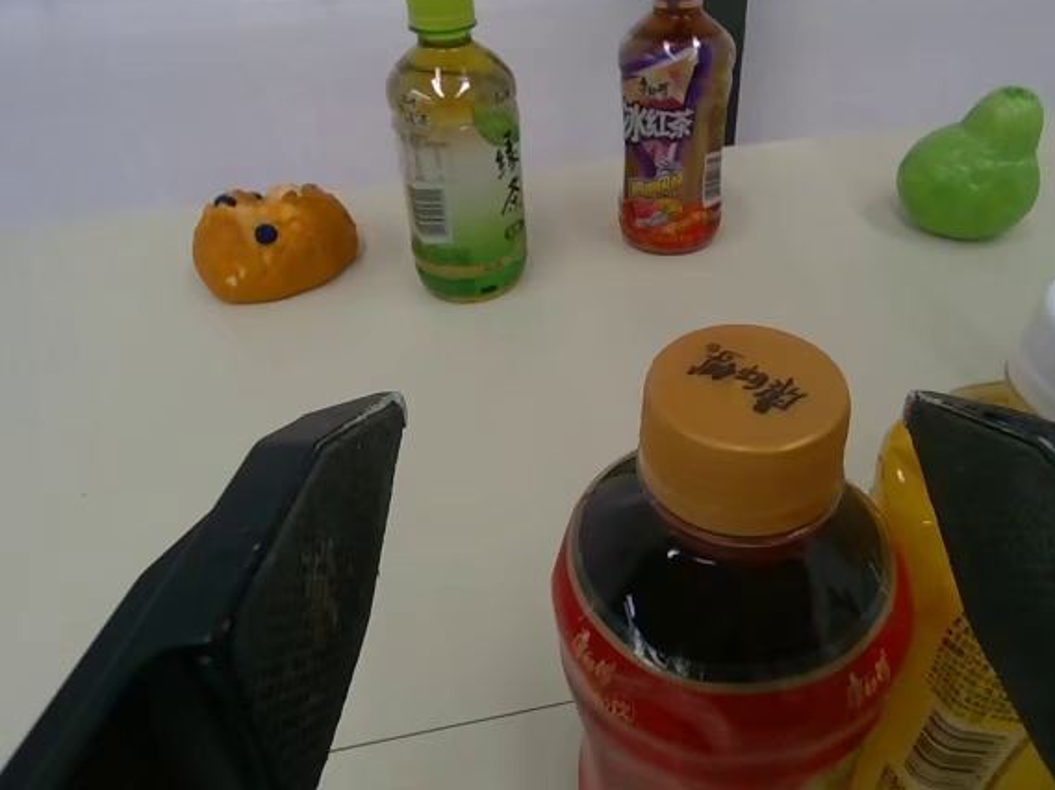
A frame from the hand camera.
Measured across, the orange cap comes to 3 centimetres.
The estimated depth of the green pear toy from the camera is 41 centimetres.
Measured in 3D, the distance from the orange cap to the green pear toy is 38 centimetres.
